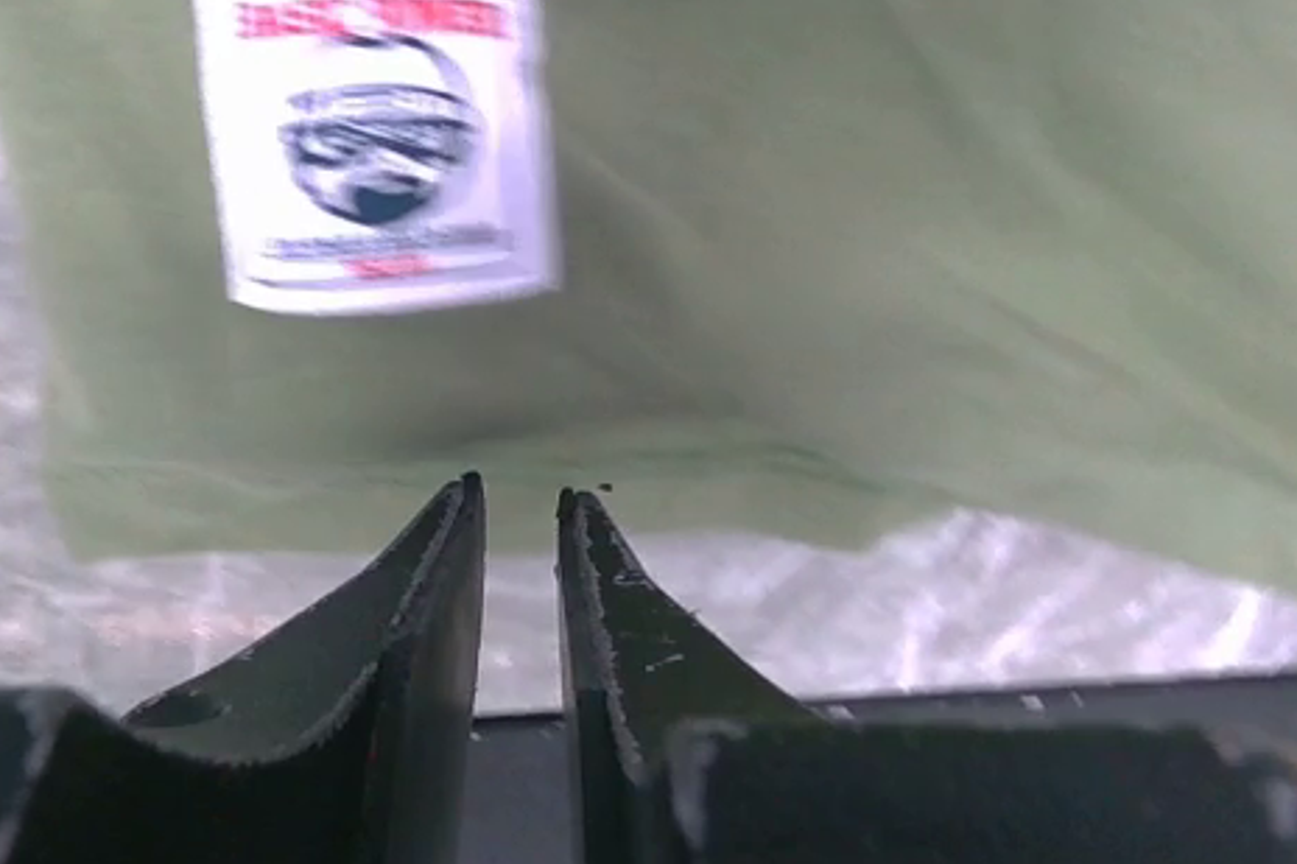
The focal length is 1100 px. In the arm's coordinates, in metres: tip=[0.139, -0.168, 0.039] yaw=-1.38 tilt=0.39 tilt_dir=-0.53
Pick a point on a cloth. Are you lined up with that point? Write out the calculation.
Cloth: at (1004, 48)
Going straight down, the gripper lands at: (480, 394)
Offset right in the picture ≈ 0.080 m
Offset up in the picture ≈ 0.050 m
Picture right, in the arm's axes = (cos(yaw), sin(yaw)) = (cos(-1.38), sin(-1.38)) = (0.190, -0.982)
Picture up, in the arm's axes = (-sin(yaw), cos(yaw)) = (0.982, 0.190)
Move = offset right × picture right + offset up × picture up = 0.080 × (0.190, -0.982) + 0.050 × (0.982, 0.190) = (0.064, -0.069) m
Goal = tip + move = (0.139, -0.168) + (0.064, -0.069) = (0.203, -0.237) m
Distance to move = √(0.064² + (-0.069)²) = 0.094 m
Lined up (within 0.02 m)? 0.094 ≥ 0.02, so no
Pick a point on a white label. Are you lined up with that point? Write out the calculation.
White label: at (373, 79)
Going straight down, the gripper lands at: (480, 394)
Offset right in the picture ≈ -0.014 m
Offset up in the picture ≈ 0.060 m
Picture right, in the arm's axes = (cos(yaw), sin(yaw)) = (cos(-1.38), sin(-1.38)) = (0.190, -0.982)
Picture up, in the arm's axes = (-sin(yaw), cos(yaw)) = (0.982, 0.190)
Move = offset right × picture right + offset up × picture up = -0.014 × (0.190, -0.982) + 0.060 × (0.982, 0.190) = (0.056, 0.025) m
Goal = tip + move = (0.139, -0.168) + (0.056, 0.025) = (0.195, -0.143) m
Distance to move = √(0.056² + 0.025²) = 0.061 m
Lined up (within 0.02 m)? 0.061 ≥ 0.02, so no
